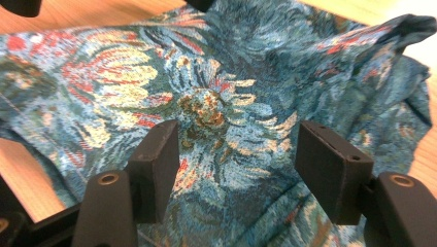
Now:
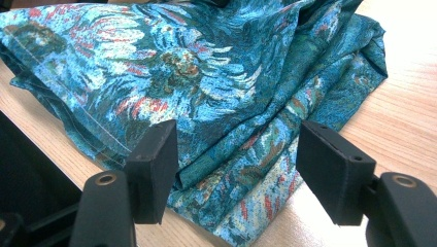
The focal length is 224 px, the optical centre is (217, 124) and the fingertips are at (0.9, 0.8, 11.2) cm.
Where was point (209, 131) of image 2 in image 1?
[245, 207]
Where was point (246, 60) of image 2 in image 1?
[274, 100]
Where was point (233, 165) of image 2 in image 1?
out of view
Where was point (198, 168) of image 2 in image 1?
out of view
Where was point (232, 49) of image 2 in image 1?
[256, 84]
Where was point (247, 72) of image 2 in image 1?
[277, 117]
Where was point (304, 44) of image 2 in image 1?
[350, 93]
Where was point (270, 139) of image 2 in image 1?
[316, 213]
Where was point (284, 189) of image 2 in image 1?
out of view
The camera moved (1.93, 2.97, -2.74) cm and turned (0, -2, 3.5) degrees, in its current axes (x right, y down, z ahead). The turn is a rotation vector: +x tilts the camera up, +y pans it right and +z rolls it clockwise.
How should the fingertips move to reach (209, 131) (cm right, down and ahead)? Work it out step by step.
Same point in image 1: (245, 207)
Lens distortion: small
With the camera's turn undone = (245, 207) rotated by (0, 2, -3.5) degrees = (258, 205)
Shift in y = 205 - 131 = 74 px
Pixels from centre = 205 - 124 = 81 px
Depth = (focal length × move down - pixels from centre × move ahead) / shift = (224 × 2.97 - 81 × (-2.74)) / 74 = (665.28 - (-221.94)) / 74 = 887.22 / 74 = 12.0 cm
Right of the camera = (x - centre x) × depth / focal length = (209 - 217) × 12.0 / 224 = -0.4 cm
Down from the camera = (y - centre y) × depth / focal length = (131 - 124) × 12.0 / 224 = 0.4 cm
Offset = (right, down, depth) - fingertips = (-0.4, 0.4, 12.0) - (0.9, 0.8, 11.2) = (-1.3, -0.4, 0.8) cm
Between the fingers? maybe
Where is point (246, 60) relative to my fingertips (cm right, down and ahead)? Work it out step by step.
Same point in image 1: (274, 100)
Lens distortion: small
With the camera's turn undone = (274, 100) rotated by (0, 2, -3.5) degrees = (281, 96)
Shift in y = 96 - 60 = 36 px
Pixels from centre = 96 - 124 = -28 px
Depth = (focal length × move down - pixels from centre × move ahead) / shift = (224 × 2.97 - (-28) × (-2.74)) / 36 = (665.28 - 76.72) / 36 = 588.56 / 36 = 16.3 cm
Right of the camera = (x - centre x) × depth / focal length = (246 - 217) × 16.3 / 224 = 2.1 cm
Down from the camera = (y - centre y) × depth / focal length = (60 - 124) × 16.3 / 224 = -4.7 cm
Offset = (right, down, depth) - fingertips = (2.1, -4.7, 16.3) - (0.9, 0.8, 11.2) = (1.2, -5.5, 5.1) cm
Between the fingers? no
